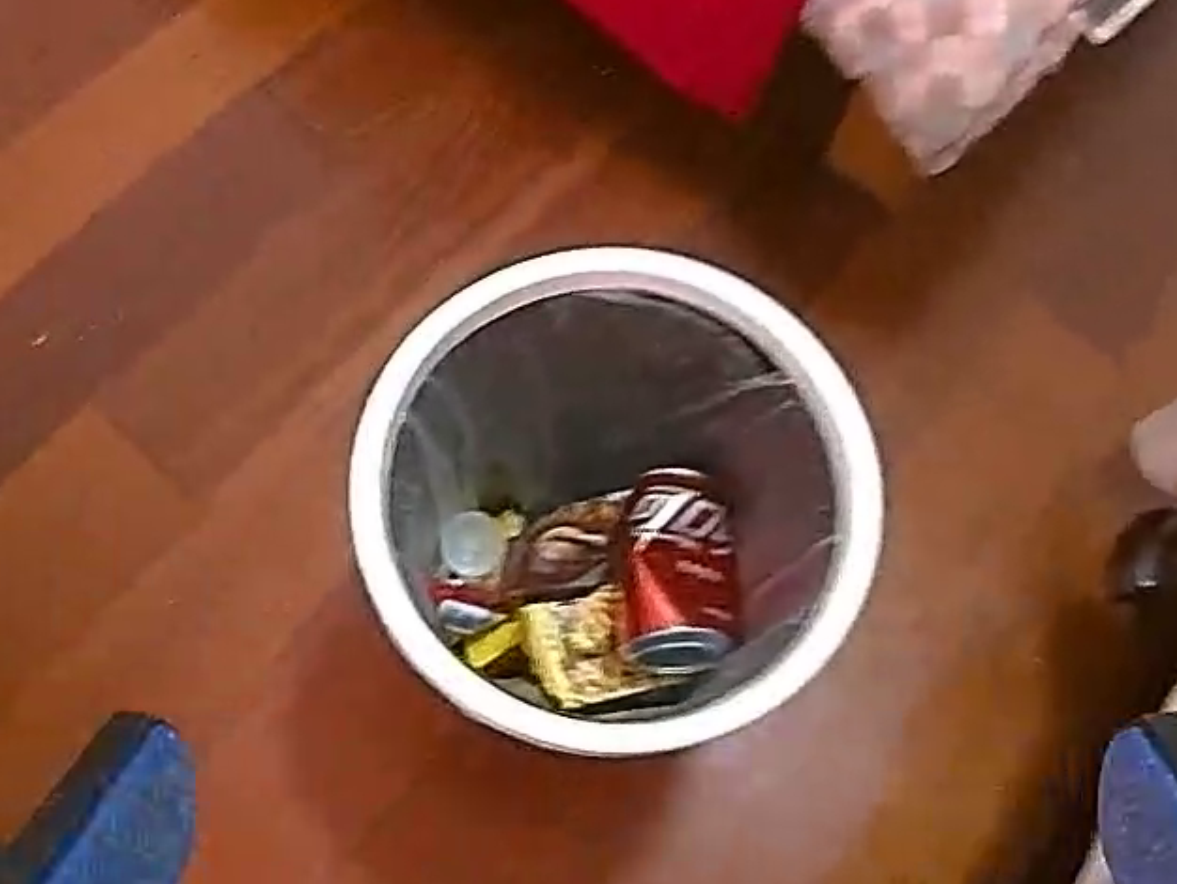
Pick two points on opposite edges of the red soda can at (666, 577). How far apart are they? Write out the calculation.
Physical size ≈ 7.0 cm
Opposite edges: (615, 584), (740, 569)
Apparent size = √((740 - 615)² + (584 - 569)²) = 126 px
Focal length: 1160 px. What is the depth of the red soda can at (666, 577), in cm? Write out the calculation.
Distance from the camera = focal length × physical size / apparent size = 1160 × 7.0 / 126 = 64.4 cm
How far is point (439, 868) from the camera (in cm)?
66.6
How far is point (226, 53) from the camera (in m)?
0.907
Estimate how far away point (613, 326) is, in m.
0.592
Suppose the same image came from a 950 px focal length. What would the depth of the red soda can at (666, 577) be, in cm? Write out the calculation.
Distance from the camera = focal length × physical size / apparent size = 950 × 7.0 / 126 = 52.8 cm
